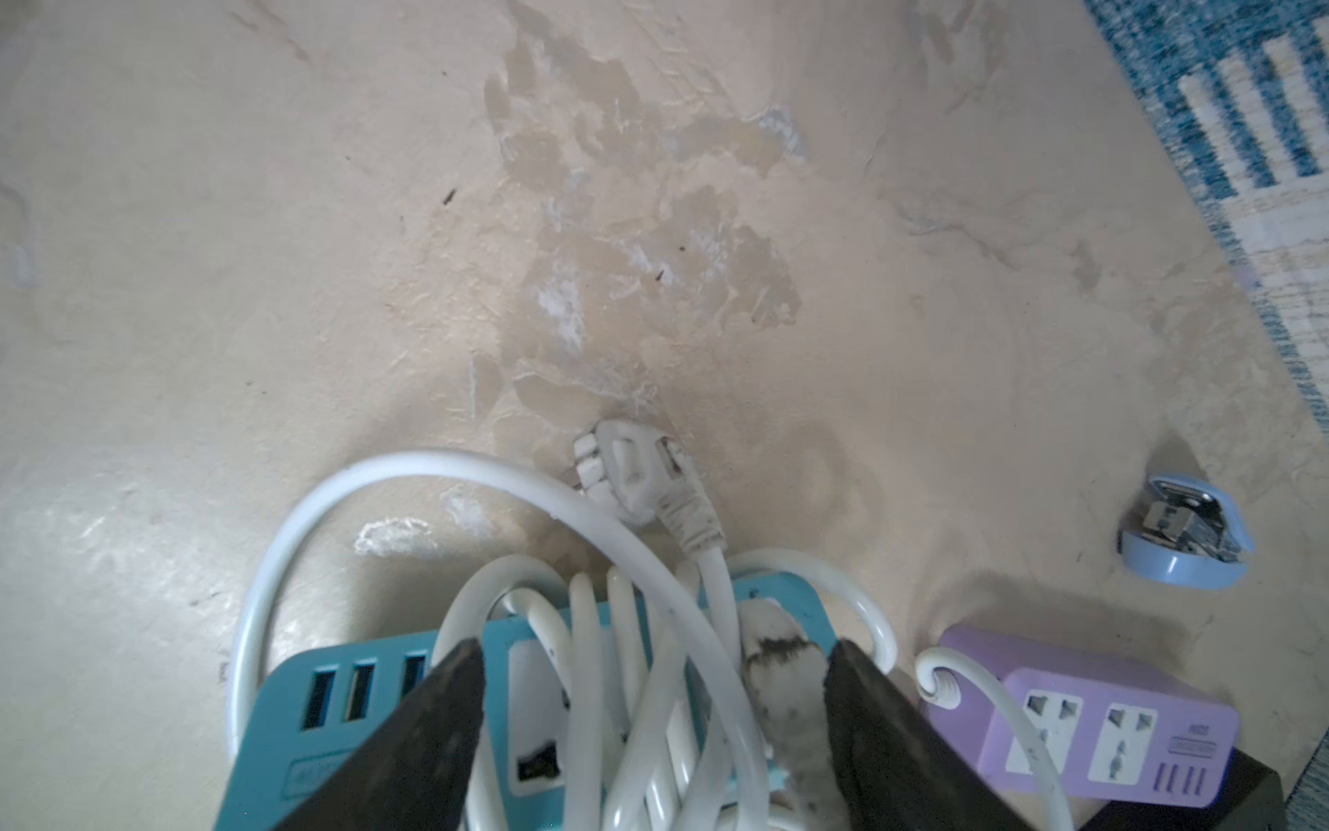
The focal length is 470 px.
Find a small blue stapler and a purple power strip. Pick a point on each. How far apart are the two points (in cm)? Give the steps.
Small blue stapler: at (1188, 532), depth ≈ 22.3 cm
Purple power strip: at (1100, 733), depth ≈ 20.8 cm
Offset across the image ≈ 9.7 cm
Depth offset = 22.3 - 20.8 = 1.5 cm
Total distance = √(offset across the image² + depth offset²) = √(9.7² + 1.5²) = 9.8 cm
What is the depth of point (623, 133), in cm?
15.9
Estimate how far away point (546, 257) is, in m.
0.157
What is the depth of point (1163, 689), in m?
0.222
